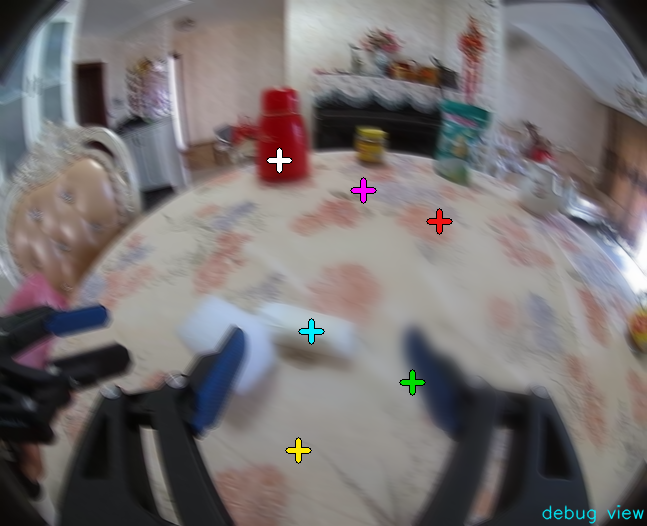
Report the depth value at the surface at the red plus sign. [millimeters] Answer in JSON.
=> {"answer_mm": 439}
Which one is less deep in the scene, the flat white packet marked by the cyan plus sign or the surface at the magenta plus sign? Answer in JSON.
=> {"answer": "flat white packet marked by the cyan plus sign"}
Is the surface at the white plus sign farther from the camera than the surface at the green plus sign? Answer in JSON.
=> {"answer": true}
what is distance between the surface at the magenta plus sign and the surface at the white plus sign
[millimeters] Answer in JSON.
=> {"answer_mm": 215}
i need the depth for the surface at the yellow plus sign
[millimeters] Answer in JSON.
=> {"answer_mm": 156}
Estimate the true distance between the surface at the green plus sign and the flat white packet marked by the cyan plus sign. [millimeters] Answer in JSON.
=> {"answer_mm": 106}
